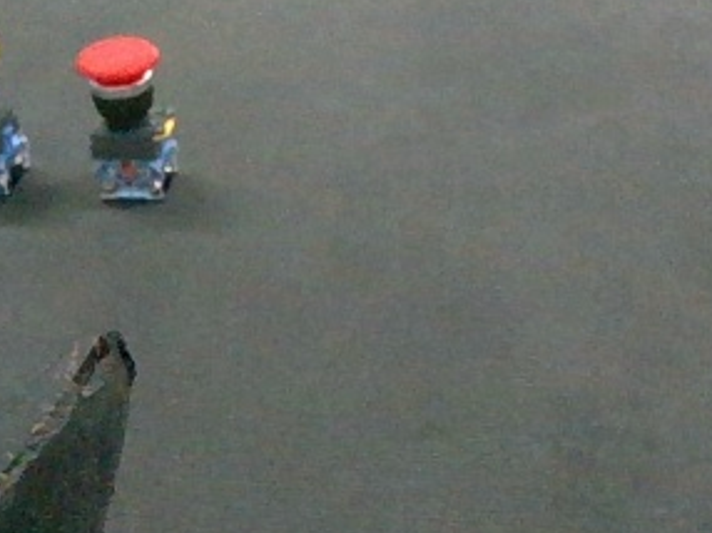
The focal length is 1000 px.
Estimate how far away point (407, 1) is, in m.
0.757
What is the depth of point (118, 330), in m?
0.427
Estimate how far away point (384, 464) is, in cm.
36.7
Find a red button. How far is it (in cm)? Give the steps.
Position in the image: (113, 61)
Opposite edges: (75, 61), (158, 61)
Span in pixels = 158 − 75 = 83 px
Physical span ≈ 3.9 cm
Distance from the camera = focal length × physical span / span in pixels = 1000 × 3.9 / 83 = 47.0 cm
